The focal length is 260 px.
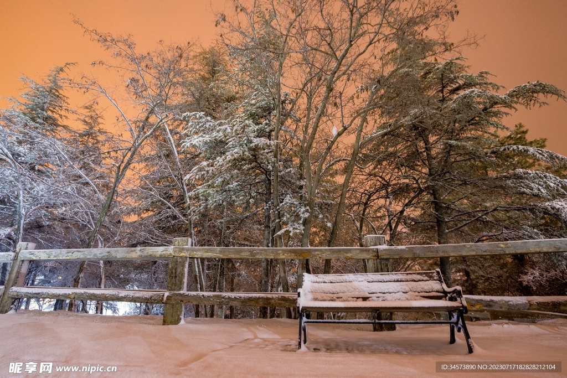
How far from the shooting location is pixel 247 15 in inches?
278

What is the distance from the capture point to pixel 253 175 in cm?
891

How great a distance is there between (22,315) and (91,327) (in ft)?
7.70

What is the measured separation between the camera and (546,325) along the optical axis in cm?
359

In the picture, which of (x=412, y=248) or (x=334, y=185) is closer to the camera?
(x=412, y=248)

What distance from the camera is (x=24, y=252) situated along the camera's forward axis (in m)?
5.00

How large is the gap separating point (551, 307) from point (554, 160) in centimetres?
709

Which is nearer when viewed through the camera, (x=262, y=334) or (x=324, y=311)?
(x=324, y=311)

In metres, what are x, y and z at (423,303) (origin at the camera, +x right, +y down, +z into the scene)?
(1.35, 1.11, 2.54)

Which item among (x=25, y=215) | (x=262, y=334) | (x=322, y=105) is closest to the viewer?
(x=262, y=334)

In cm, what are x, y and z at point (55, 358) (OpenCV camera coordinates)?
(-194, 144, 222)

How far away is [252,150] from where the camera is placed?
25.2 feet

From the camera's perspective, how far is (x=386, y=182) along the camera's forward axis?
10492 millimetres

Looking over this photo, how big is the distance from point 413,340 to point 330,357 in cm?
139

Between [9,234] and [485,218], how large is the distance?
67.9 ft

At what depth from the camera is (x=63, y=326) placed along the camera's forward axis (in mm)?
3244

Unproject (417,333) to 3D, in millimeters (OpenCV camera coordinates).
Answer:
(1827, 1974, 3574)

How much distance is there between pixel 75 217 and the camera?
38.6ft

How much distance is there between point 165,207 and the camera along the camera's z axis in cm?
1116

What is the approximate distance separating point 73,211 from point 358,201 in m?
12.3

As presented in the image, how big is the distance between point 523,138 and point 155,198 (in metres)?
17.9

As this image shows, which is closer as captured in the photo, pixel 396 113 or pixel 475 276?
pixel 396 113

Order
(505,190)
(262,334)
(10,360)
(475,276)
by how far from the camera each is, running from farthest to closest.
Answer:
1. (475,276)
2. (505,190)
3. (262,334)
4. (10,360)
